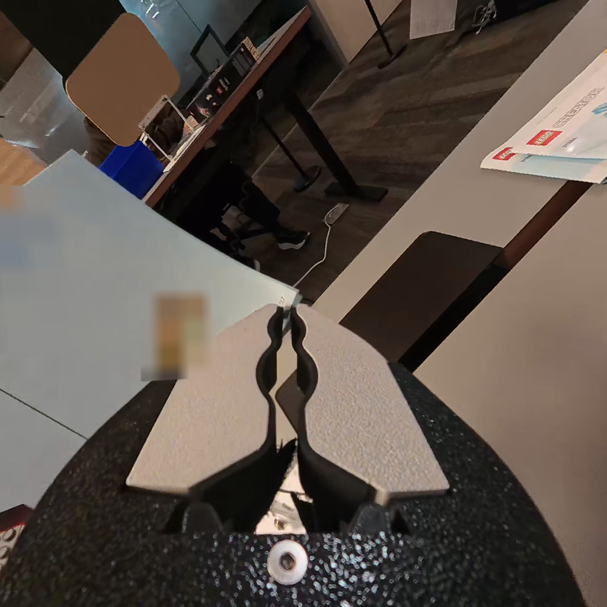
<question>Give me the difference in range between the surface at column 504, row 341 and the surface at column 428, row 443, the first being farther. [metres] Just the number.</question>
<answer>0.190</answer>
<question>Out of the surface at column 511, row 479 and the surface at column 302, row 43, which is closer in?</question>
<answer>surface at column 511, row 479</answer>
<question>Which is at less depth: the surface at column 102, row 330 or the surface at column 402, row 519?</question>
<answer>surface at column 402, row 519</answer>
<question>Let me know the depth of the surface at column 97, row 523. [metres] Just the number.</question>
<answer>0.052</answer>
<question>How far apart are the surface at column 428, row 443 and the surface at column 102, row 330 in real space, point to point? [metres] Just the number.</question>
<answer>0.127</answer>
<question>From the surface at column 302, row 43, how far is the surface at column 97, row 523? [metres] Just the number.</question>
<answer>4.251</answer>
